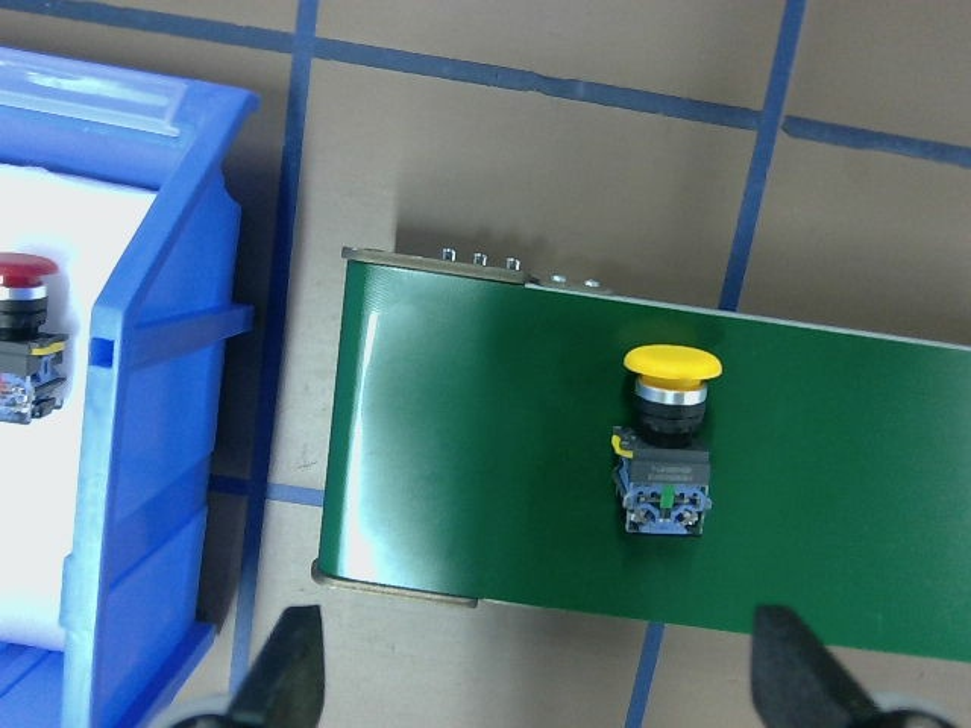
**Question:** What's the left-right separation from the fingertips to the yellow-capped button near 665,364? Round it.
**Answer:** right: 6cm

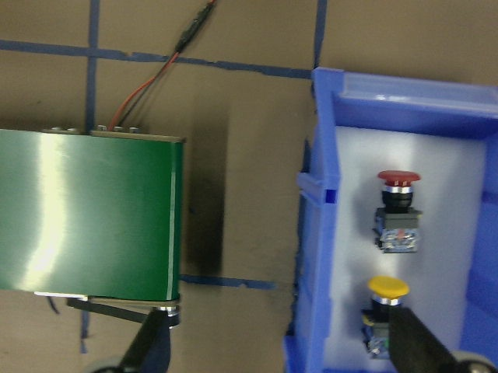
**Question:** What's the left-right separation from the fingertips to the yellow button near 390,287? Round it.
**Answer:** right: 13cm

